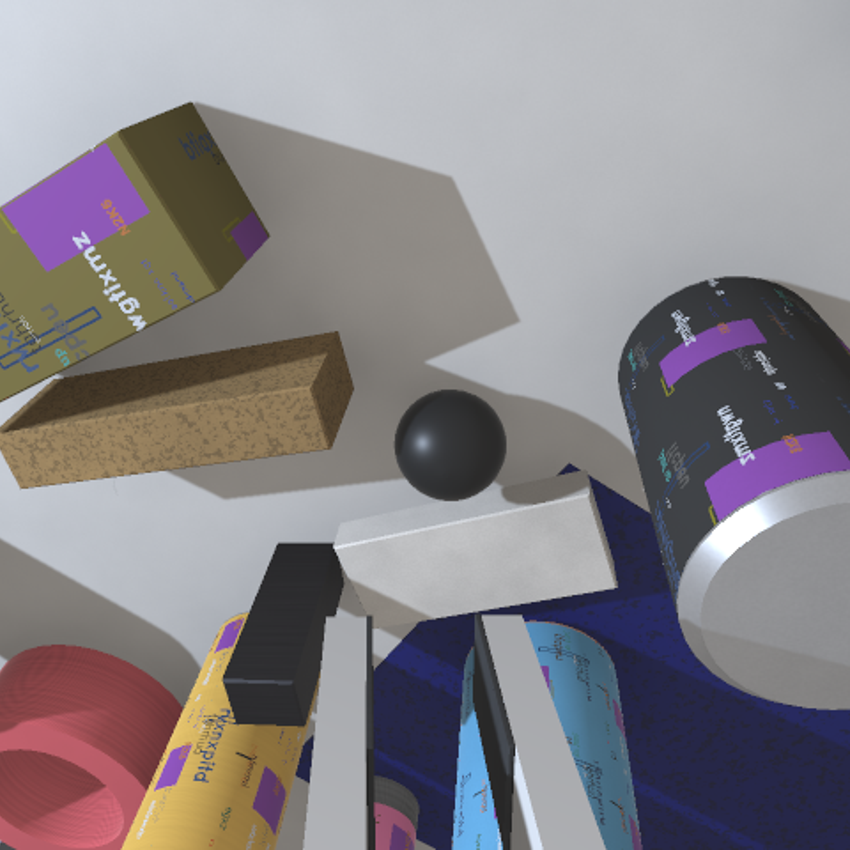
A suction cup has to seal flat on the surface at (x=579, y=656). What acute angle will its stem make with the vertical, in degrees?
90 deg

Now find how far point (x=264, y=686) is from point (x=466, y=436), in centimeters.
11 cm

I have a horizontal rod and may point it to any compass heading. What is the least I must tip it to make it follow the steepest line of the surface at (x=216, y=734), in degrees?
90 deg

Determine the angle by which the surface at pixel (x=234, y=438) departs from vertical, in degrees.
90 deg

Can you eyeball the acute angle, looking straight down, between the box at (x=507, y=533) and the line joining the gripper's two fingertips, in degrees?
20 deg

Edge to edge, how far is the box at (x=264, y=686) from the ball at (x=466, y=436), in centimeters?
6 cm

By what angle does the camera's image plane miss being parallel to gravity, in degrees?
60 deg

